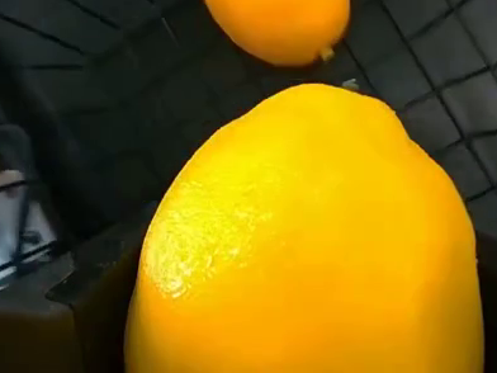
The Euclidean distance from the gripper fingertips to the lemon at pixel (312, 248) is 4.7 centimetres.
